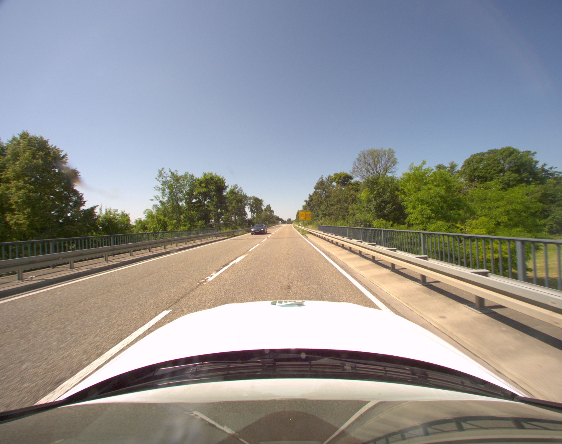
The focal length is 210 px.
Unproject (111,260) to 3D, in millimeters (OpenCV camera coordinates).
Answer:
(-6987, 1590, 8492)

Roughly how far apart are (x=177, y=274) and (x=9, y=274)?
500 cm

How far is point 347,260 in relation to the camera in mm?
7485

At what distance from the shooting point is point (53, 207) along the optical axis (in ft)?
52.7

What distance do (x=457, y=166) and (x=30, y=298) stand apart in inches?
3862

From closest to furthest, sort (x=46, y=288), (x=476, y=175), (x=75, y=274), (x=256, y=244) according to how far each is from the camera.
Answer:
(x=46, y=288) < (x=75, y=274) < (x=256, y=244) < (x=476, y=175)

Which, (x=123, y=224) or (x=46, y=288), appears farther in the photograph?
(x=123, y=224)

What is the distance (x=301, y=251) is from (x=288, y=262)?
3.06m

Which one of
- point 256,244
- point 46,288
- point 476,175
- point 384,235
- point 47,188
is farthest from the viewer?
point 476,175

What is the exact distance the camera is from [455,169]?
7349 centimetres

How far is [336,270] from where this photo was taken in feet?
20.7

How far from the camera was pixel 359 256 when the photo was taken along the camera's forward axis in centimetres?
825

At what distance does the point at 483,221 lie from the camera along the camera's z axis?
63.5 feet

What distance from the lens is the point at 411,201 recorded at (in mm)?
22475

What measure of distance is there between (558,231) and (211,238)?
397ft

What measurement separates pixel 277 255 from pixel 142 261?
5.52 m

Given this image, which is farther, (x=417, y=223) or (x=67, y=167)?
(x=417, y=223)

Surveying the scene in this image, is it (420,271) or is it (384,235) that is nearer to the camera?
(420,271)

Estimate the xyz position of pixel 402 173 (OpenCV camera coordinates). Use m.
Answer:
(14.14, -5.61, 25.22)

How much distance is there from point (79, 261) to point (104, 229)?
13796mm

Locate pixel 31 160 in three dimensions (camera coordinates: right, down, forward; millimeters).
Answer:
(-18523, -4325, 15340)

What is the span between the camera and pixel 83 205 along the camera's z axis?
19602mm

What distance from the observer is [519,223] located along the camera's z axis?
19.6 metres
